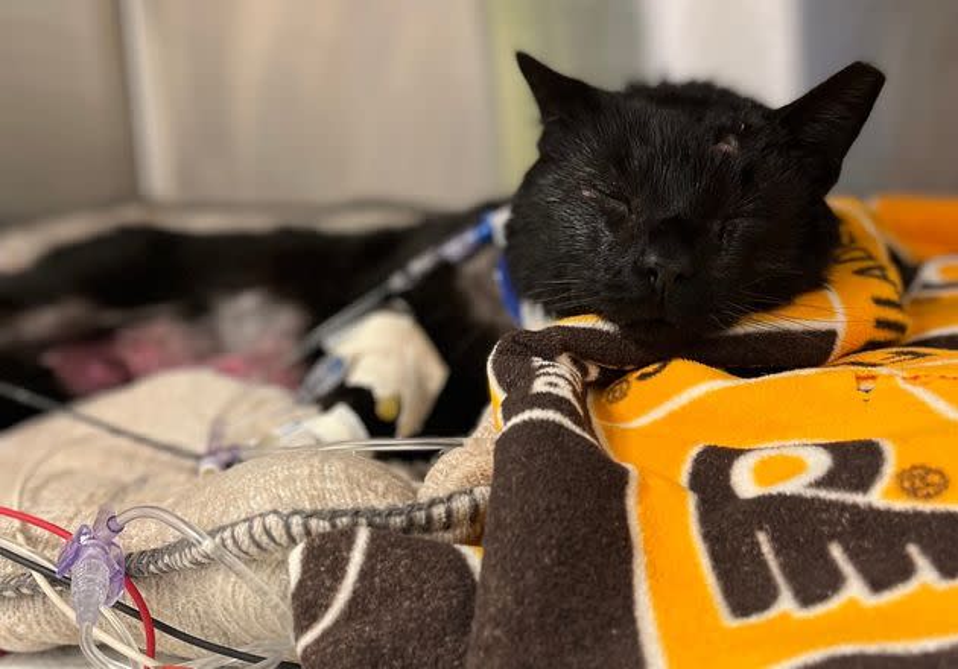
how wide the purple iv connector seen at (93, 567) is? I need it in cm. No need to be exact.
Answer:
2 cm
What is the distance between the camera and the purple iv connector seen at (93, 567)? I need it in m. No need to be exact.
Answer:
0.45 m
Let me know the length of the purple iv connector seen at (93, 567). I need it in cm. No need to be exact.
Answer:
4 cm
